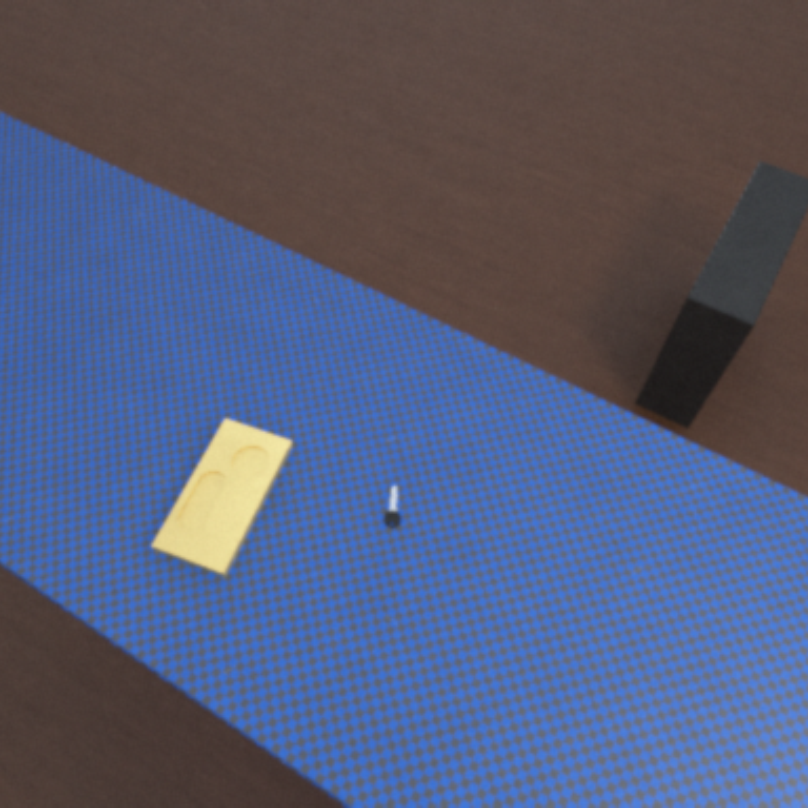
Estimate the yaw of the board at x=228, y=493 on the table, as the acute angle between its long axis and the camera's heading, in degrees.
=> 20°
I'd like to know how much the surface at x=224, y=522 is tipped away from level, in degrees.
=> 1°
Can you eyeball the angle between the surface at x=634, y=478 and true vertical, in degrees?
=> 90°
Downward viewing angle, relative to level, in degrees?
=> 58°
